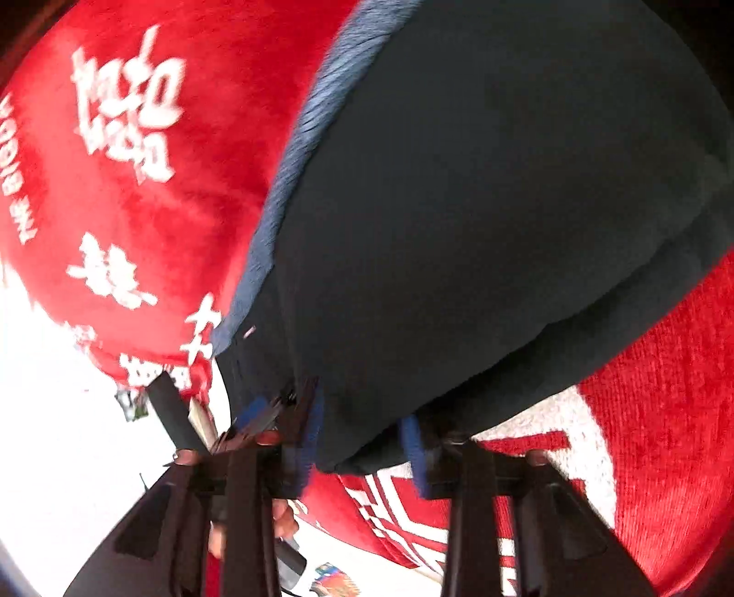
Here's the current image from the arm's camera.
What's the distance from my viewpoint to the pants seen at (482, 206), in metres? 0.081
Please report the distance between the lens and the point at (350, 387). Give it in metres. 0.134
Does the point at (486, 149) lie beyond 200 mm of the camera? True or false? false
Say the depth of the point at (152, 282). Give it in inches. 15.7
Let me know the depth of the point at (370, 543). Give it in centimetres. 27.1
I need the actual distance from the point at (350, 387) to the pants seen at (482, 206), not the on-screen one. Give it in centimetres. 9.8
